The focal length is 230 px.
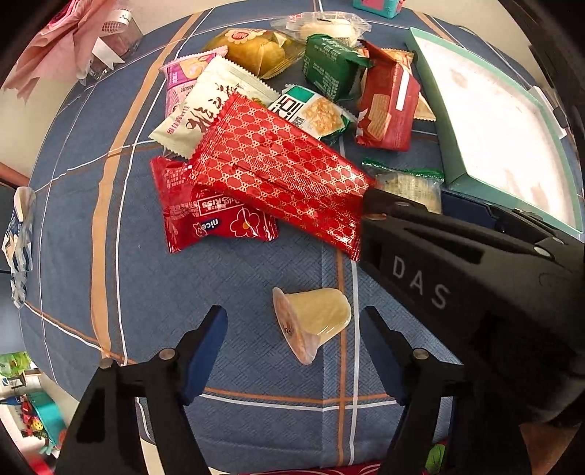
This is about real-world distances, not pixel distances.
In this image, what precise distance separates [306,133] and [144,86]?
262mm

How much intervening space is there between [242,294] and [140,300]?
0.092 m

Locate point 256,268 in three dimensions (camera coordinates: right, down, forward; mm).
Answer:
(-23, 12, 148)

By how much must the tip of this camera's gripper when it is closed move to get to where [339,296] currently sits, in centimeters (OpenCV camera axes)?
(2.7, -0.9, -0.9)

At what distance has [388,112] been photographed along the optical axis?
0.109 metres

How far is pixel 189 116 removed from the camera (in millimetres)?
122

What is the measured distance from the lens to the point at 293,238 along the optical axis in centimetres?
14.8

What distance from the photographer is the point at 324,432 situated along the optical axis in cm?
13.1

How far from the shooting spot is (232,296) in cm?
14.7

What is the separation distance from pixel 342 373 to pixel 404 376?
0.268ft

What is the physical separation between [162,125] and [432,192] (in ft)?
0.614

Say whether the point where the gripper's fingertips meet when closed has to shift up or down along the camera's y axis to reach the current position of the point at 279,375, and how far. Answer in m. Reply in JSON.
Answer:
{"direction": "down", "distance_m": 0.051}

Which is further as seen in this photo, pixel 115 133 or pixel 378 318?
pixel 115 133

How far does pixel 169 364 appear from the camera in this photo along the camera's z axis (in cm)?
6.6

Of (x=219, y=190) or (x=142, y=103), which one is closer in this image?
(x=219, y=190)

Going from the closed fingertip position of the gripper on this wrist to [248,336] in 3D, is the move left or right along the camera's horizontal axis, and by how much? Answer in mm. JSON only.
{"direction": "left", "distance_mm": 29}

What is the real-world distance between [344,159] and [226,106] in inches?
3.00

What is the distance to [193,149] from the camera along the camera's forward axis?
0.132m

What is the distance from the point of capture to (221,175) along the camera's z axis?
0.106 meters

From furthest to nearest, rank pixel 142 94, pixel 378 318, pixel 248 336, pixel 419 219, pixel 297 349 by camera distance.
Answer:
pixel 142 94
pixel 248 336
pixel 297 349
pixel 378 318
pixel 419 219

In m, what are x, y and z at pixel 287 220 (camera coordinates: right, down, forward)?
(-0.002, -0.016, 0.121)

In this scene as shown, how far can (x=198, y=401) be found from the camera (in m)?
0.138

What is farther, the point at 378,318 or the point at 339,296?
the point at 339,296

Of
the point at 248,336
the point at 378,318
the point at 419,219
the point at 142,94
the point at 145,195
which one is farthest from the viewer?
the point at 142,94

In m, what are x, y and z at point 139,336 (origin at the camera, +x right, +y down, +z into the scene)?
(-0.128, 0.073, 0.148)

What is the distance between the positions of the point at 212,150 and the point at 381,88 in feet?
0.355

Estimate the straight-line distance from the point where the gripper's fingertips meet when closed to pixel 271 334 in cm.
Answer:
2.8
